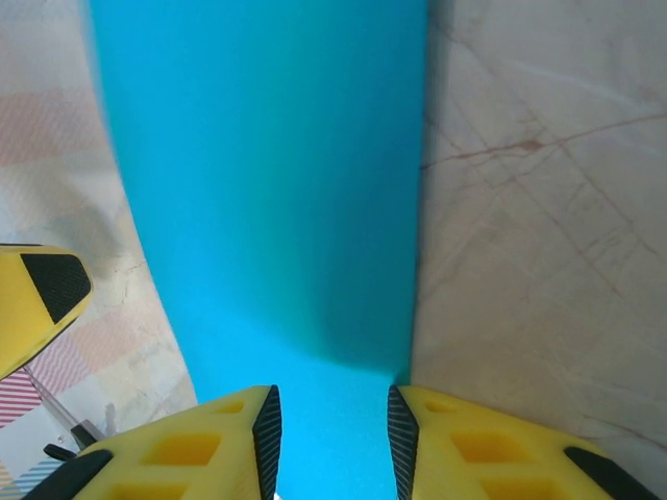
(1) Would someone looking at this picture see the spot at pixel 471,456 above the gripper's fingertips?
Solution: No.
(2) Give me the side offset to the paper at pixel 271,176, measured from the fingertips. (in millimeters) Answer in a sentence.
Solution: Compared with the fingertips, the paper at pixel 271,176 sits off to the side by 14 mm to the left.
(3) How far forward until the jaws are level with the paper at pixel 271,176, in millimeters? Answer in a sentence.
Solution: Along where the gripper points, the separation between its tips and the paper at pixel 271,176 is 19 mm.
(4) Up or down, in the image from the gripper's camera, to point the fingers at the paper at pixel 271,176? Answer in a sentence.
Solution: Aiming the end effector at the paper at pixel 271,176 requires, in the camera image, a move up.
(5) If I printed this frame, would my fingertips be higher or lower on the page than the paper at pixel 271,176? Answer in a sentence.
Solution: The fingertips are lower in the frame.
